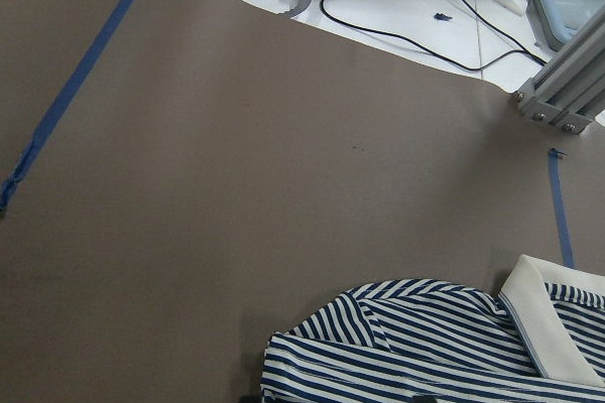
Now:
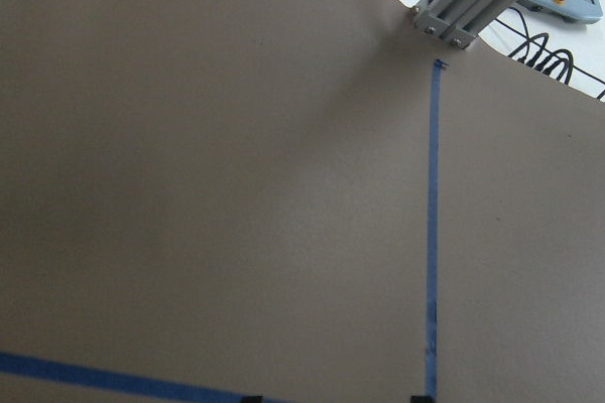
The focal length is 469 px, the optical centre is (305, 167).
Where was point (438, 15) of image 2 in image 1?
[547, 101]
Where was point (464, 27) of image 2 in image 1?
[578, 111]
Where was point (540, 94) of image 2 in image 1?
out of view
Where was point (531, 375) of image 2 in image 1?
out of view
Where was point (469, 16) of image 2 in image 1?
[583, 100]
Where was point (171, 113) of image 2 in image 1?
[276, 236]
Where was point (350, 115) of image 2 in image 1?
[466, 221]
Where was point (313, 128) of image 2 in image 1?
[428, 241]
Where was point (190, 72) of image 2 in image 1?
[291, 187]
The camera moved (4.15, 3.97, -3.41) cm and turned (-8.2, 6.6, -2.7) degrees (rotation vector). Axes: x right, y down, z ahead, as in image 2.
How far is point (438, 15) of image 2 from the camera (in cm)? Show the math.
Match in image 1: (547, 101)
Lens distortion: small
Without the rotation = (547, 101) rotated by (8.2, -6.6, 2.7) degrees = (492, 46)
Shift in x = 492 - 438 = 54 px
Pixels from centre = 492 - 305 = 187 px
Depth = (focal length * move right - pixels from centre * move ahead) / shift = (469 * 4.15 - 187 * (-3.41)) / 54 = (1946.35 - (-637.67)) / 54 = 2584.02 / 54 = 47.9 cm
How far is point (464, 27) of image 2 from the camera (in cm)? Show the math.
Match in image 1: (578, 111)
Lens distortion: small
Without the rotation = (578, 111) rotated by (8.2, -6.6, 2.7) degrees = (519, 58)
Shift in x = 519 - 464 = 55 px
Pixels from centre = 519 - 305 = 214 px
Depth = (focal length * move right - pixels from centre * move ahead) / shift = (469 * 4.15 - 214 * (-3.41)) / 55 = (1946.35 - (-729.74)) / 55 = 2676.09 / 55 = 48.7 cm
